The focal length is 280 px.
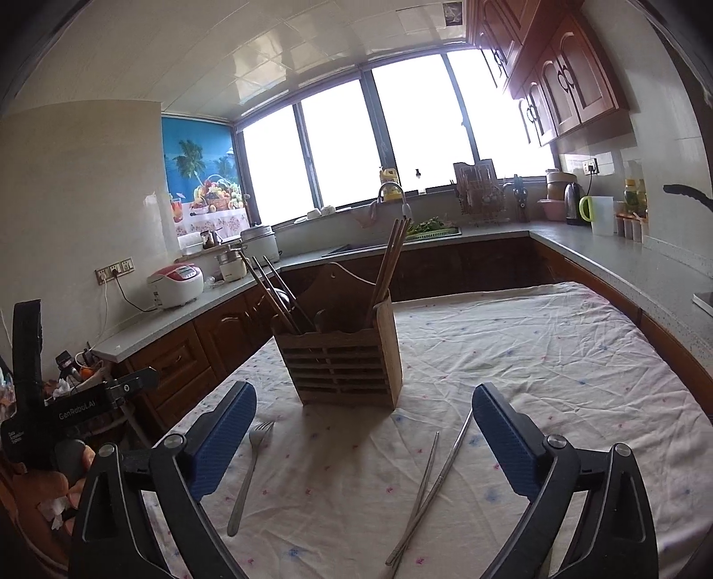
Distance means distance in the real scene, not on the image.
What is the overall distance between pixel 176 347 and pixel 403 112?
2118 millimetres

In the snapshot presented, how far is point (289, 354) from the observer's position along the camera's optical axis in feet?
1.153

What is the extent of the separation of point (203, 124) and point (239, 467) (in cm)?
258.7

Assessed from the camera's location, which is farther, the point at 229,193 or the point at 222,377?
the point at 229,193

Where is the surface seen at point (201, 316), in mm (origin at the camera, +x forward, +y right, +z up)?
(1073, -714, -48)

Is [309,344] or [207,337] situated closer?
[309,344]

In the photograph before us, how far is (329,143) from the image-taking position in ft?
6.490

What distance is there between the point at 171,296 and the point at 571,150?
250.7 cm

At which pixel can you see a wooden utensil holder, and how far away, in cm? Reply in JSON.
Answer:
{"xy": [346, 356], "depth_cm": 32.3}

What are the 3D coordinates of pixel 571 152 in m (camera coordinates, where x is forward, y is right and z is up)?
(1.203, 1.382, 1.018)

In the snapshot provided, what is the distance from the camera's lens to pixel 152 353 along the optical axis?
81.4 cm

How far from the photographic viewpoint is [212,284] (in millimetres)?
1584

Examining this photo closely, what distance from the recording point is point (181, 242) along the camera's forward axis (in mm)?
1521

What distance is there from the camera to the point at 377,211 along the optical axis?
6.044ft

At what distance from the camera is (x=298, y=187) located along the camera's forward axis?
2.186 m

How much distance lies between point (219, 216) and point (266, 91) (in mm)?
1200

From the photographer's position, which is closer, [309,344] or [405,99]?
[309,344]

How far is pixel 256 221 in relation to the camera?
2.373 meters

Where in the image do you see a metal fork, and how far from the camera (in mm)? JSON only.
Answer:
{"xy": [247, 472], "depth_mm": 259}
